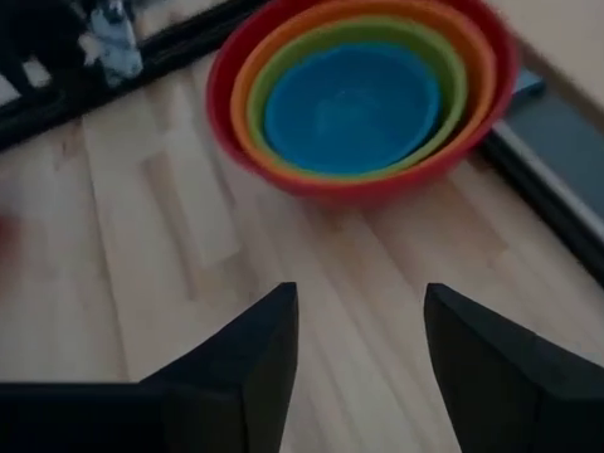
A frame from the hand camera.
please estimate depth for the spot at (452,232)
~35.7 cm.
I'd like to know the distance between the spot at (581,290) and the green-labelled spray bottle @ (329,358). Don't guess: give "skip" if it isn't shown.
skip
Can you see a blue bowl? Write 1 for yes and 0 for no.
1
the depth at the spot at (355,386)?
~31.6 cm.
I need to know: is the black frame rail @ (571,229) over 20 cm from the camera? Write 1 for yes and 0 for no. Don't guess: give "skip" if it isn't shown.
1
